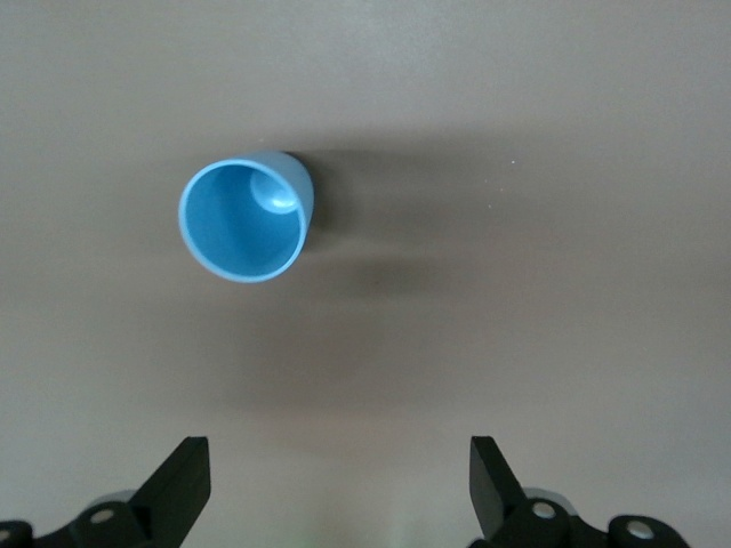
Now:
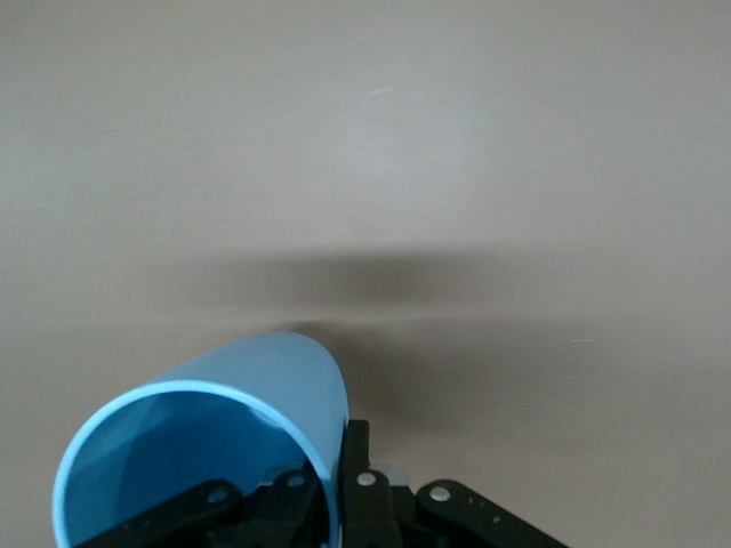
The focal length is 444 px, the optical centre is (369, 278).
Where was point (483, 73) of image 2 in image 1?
out of view
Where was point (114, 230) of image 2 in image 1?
[174, 78]
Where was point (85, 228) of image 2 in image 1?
[152, 78]
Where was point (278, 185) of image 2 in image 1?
[294, 40]
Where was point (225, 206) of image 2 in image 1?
[255, 58]
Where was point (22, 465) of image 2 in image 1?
[126, 255]
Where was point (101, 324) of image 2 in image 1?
[171, 152]
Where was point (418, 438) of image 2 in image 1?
[398, 232]
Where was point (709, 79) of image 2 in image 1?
out of view
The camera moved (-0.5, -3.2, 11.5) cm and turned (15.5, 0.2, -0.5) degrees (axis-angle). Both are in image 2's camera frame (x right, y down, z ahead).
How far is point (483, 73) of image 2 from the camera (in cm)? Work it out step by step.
Same point in image 1: out of view, so can't triangulate
Depth ≈ 22.5 cm
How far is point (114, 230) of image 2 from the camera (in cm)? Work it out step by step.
Same point in image 1: (174, 78)
Lens distortion: small
With the camera's turn undone = (174, 78) rotated by (-15.5, -0.2, 0.5) degrees = (189, 208)
Parallax in x = 189 − 114 = 75 px
Pixels from centre = 189 − 369 = -180 px
Depth = (focal length × move right − pixels from centre × move ahead) / parallax = (444 × (-0.5) − (-180) × 11.5) / 75 = (-222 − (-2070)) / 75 = 1848 / 75 = 24.6 cm
